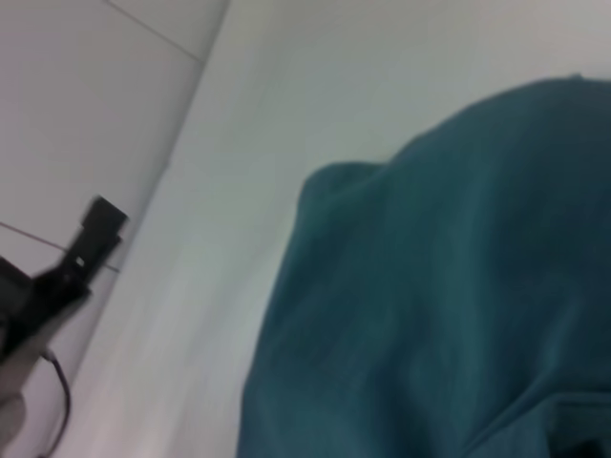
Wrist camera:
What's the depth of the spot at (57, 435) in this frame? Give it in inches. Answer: The depth is 30.1 in.
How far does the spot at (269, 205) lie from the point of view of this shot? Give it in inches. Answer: Estimated at 21.1 in.
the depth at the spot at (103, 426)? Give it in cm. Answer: 63.5 cm or so.
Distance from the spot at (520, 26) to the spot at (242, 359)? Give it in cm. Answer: ~30.4 cm
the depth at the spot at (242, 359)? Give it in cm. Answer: Maybe 45.1 cm.
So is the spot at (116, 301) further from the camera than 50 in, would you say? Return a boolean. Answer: False
